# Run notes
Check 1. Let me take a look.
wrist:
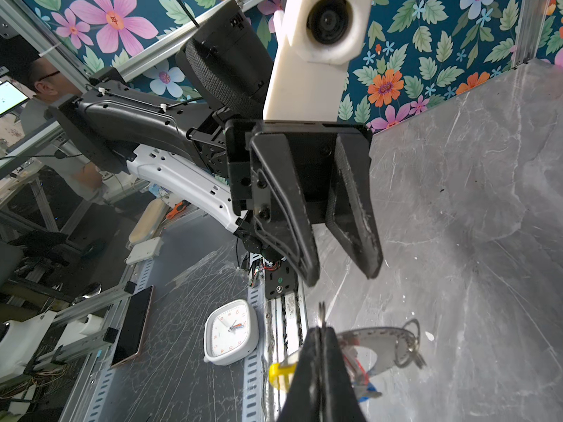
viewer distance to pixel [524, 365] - 0.253 m
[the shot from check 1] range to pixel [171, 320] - 0.605 m
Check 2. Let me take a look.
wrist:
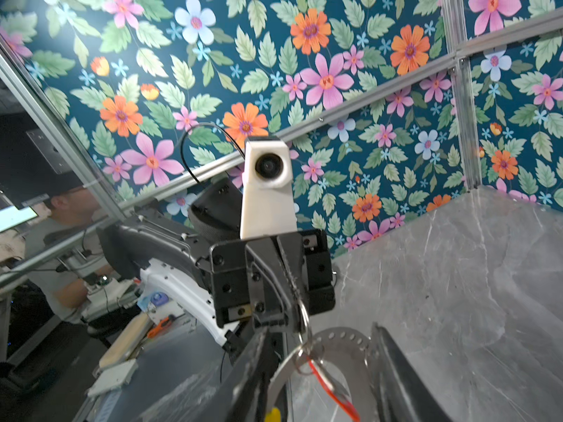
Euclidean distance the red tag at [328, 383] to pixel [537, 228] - 0.670 m
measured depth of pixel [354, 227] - 0.786 m
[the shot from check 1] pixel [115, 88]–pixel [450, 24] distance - 0.715 m
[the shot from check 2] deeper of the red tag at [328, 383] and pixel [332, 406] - Pixel [332, 406]
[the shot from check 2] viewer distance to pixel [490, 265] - 0.455 m
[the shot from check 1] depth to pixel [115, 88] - 0.337 m
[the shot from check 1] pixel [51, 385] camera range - 0.697 m
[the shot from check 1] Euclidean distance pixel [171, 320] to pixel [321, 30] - 0.647 m
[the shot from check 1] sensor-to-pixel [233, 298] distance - 0.549 m
